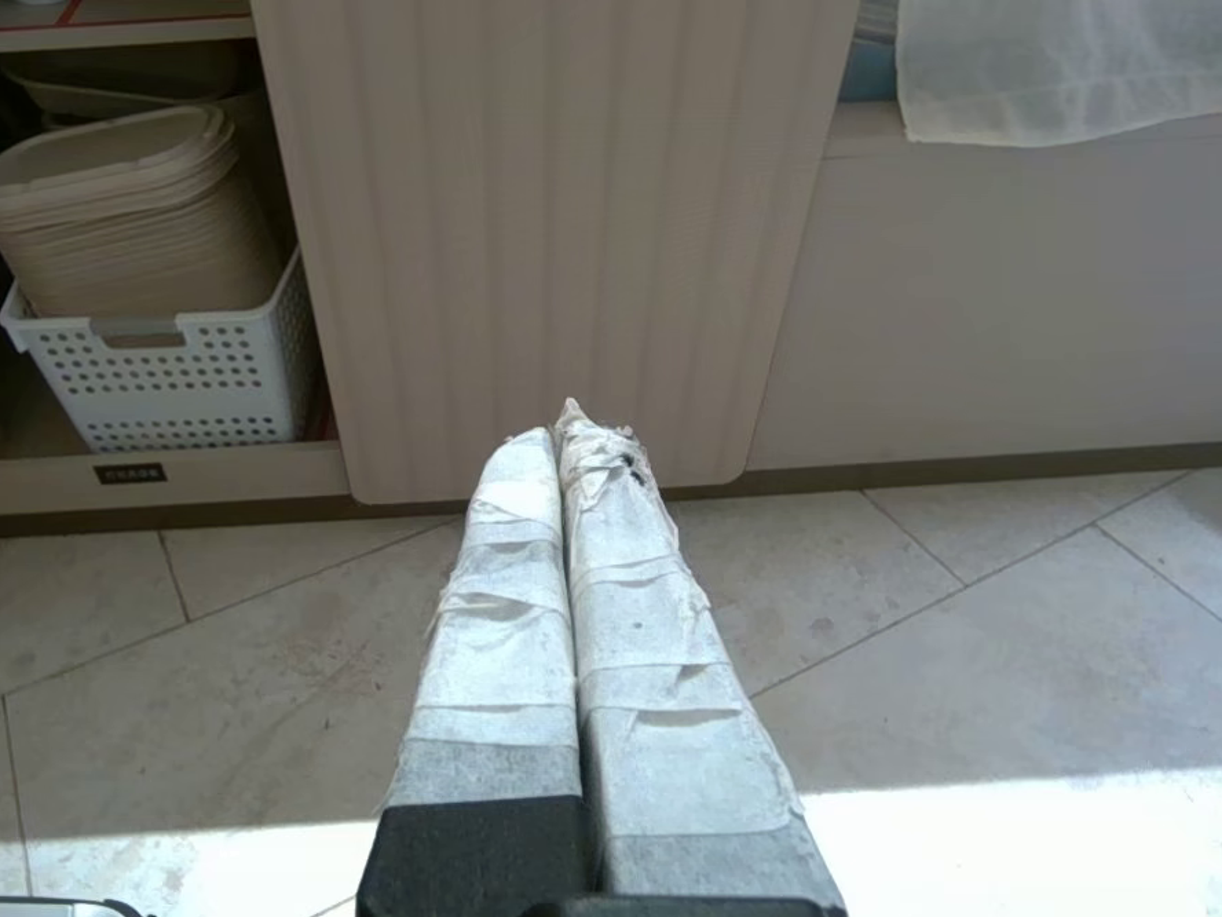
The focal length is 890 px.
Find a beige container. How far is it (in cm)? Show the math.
Position in the image: (124, 222)
Opposite edges: (1, 250), (254, 199)
Apparent span = √((254 − 1)² + (250 − 199)²) = 258 px
Actual span ≈ 22.5 cm
Distance from the camera = focal length × actual span / apparent span = 890 × 22.5 / 258 = 77.6 cm
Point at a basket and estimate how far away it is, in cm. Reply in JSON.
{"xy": [190, 380], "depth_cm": 84.9}
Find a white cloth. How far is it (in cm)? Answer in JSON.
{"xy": [1028, 73], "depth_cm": 66.6}
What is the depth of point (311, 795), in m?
0.771
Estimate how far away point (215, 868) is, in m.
0.731
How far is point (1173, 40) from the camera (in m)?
0.678
